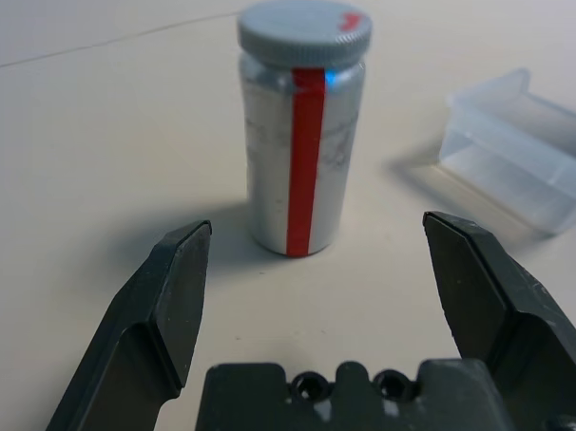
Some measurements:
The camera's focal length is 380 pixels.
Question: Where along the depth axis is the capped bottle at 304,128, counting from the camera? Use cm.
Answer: 14.2 centimetres

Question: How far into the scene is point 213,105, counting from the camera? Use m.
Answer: 0.320 metres

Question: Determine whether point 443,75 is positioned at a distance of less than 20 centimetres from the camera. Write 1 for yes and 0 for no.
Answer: 0

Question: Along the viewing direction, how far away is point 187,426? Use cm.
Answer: 14.3 centimetres

